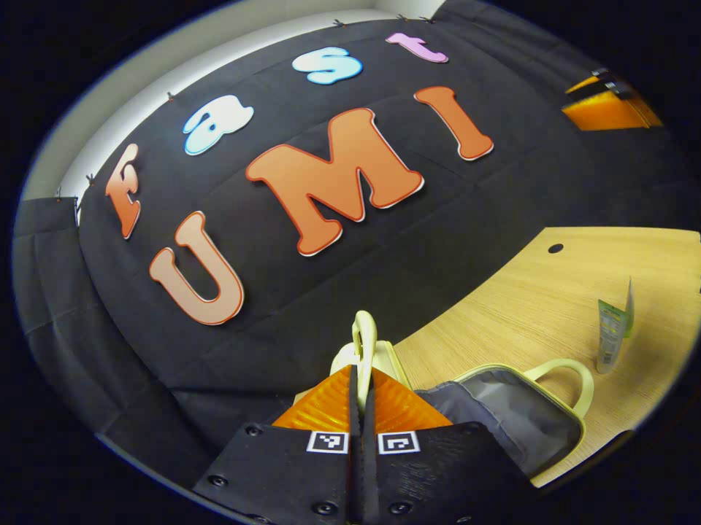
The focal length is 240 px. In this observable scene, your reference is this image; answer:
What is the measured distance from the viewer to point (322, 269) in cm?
62.8

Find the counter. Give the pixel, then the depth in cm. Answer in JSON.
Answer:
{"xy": [522, 291], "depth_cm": 49.6}

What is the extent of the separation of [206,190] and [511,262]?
97.5cm

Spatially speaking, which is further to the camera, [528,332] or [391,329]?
[391,329]

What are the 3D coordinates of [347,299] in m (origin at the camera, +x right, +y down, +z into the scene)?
(-0.010, 0.119, 0.656)

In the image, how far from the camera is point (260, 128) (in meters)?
0.515

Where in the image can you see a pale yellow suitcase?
[514, 415]

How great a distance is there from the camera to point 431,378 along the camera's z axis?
1.500 ft

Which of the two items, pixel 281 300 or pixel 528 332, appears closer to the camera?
pixel 528 332

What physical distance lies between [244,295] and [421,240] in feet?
1.751

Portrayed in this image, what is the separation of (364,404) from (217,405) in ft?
2.901

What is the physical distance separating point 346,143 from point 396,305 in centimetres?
54.1

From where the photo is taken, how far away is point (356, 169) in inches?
22.08

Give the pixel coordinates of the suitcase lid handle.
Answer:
(365, 337)

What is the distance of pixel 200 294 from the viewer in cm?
60.0

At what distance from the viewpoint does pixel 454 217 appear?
60.9cm

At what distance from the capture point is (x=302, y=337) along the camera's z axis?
67.5 centimetres

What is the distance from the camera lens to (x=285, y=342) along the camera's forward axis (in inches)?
26.46

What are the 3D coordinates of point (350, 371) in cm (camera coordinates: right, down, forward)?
(-0.1, 7.2, 12.2)
